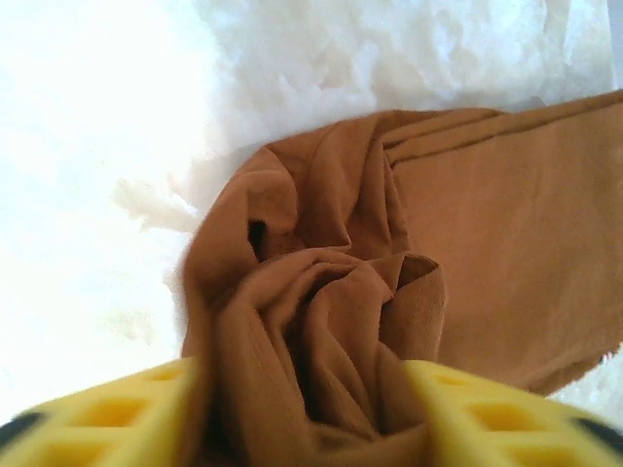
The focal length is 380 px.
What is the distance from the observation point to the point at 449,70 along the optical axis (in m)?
0.232

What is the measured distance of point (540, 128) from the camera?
0.242 m

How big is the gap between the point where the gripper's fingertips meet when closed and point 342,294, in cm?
3.0

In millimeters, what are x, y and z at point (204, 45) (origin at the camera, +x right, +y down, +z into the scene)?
(-45, -86, 171)

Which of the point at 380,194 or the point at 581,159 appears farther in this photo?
the point at 581,159

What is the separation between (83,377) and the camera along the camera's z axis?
6.99 inches

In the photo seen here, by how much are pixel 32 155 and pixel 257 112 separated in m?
0.097

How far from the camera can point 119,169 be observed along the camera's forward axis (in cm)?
16.7

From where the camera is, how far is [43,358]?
168mm

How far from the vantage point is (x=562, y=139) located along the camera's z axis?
247 mm

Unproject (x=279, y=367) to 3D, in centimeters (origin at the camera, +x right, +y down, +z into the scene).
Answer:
(-0.5, 2.7, 7.8)

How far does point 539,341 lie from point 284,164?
208mm

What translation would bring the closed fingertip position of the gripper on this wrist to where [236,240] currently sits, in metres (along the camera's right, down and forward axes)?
(-0.024, -0.033, 0.035)

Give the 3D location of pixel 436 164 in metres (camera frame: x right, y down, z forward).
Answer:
(0.076, -0.042, 0.222)

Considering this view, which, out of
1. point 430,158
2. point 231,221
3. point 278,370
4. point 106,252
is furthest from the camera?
point 430,158

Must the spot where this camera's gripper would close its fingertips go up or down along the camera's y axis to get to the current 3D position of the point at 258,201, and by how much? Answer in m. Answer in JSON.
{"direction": "up", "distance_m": 0.048}

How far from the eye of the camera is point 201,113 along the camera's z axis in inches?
6.95

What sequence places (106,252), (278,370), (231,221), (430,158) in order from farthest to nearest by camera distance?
1. (430,158)
2. (106,252)
3. (231,221)
4. (278,370)

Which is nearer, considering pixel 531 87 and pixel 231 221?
pixel 231 221

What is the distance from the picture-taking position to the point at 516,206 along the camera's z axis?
24.2 cm

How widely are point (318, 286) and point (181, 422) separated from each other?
6.0cm

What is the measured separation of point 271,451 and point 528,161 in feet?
0.800

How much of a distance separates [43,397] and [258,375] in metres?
0.154

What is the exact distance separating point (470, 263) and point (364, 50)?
0.458 feet

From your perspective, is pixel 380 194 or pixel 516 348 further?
pixel 516 348

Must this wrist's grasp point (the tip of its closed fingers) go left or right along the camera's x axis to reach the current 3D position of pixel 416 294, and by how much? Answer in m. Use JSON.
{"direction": "right", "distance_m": 0.044}

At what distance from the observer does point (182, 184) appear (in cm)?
17.9
